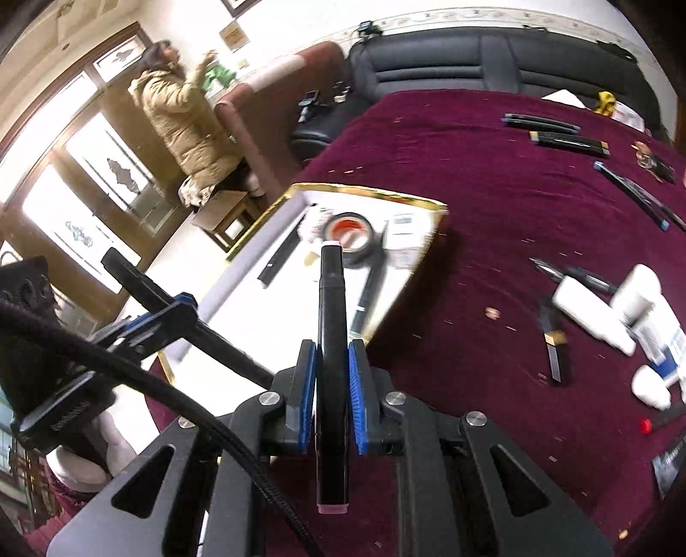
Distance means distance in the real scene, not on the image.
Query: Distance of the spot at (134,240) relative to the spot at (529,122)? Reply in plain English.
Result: The vector from the spot at (529,122) to the spot at (134,240) has a length of 126.2 inches.
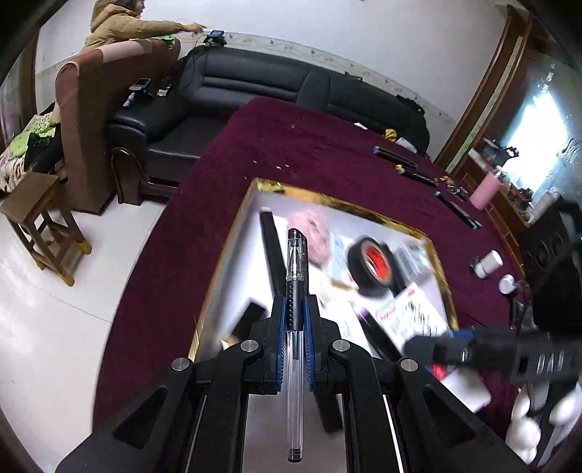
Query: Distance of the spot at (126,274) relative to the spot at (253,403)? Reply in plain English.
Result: The vector from the spot at (253,403) to the spot at (126,274) has a length of 40.9 inches.
